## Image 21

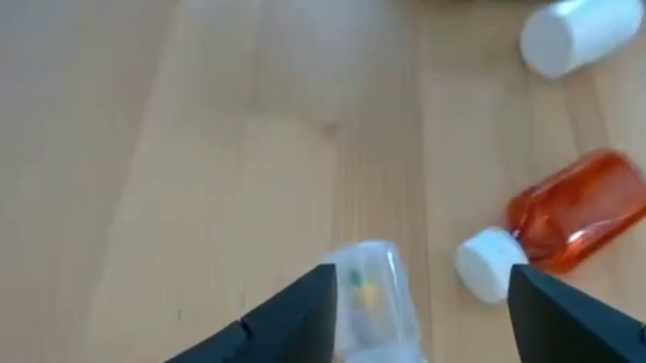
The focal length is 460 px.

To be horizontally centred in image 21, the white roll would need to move left.
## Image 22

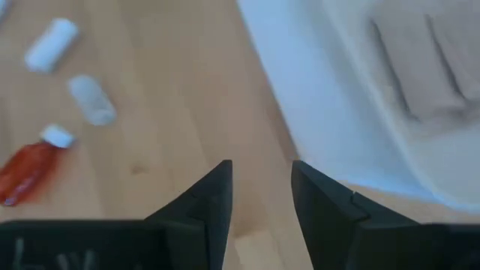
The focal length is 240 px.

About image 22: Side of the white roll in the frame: left.
